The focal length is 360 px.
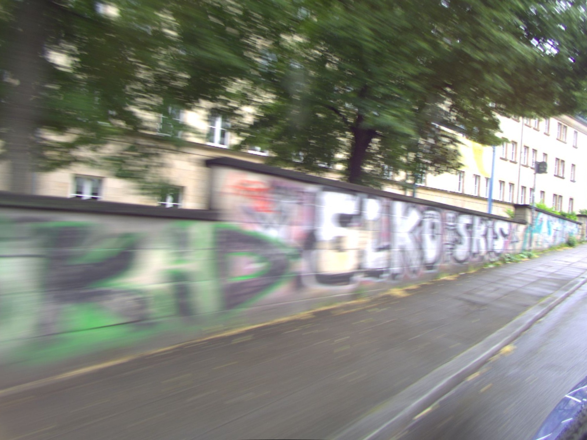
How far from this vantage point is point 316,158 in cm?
948

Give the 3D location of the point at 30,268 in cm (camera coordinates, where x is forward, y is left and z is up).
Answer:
(261, 192, -34)

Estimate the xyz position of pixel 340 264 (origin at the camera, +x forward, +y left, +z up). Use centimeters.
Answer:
(527, -67, -61)

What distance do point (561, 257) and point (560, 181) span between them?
34.6 metres

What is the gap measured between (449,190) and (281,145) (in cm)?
2279

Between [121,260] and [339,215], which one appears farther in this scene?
[339,215]

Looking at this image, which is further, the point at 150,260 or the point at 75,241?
the point at 150,260

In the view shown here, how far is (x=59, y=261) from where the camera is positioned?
2755 mm

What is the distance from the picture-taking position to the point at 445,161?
8.62m

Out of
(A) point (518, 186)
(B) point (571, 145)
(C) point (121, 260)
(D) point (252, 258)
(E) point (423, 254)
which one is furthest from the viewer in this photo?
(B) point (571, 145)

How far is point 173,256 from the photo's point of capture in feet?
11.2

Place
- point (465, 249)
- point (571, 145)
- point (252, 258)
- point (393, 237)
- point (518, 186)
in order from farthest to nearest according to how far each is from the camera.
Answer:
point (571, 145) → point (518, 186) → point (465, 249) → point (393, 237) → point (252, 258)

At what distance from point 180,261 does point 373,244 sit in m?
3.38

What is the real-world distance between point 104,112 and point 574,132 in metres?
51.5

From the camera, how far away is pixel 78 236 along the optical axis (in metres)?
2.78

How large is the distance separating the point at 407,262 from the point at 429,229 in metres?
1.00

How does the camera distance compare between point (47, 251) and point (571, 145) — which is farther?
point (571, 145)

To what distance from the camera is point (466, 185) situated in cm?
3027

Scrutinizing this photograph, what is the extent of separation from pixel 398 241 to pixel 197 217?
405 cm

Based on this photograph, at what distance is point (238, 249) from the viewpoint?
3961 mm

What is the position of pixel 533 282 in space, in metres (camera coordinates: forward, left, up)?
(7.79, -5.03, -1.26)

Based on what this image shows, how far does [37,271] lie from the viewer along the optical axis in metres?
2.65

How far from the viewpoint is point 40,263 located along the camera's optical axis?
105 inches
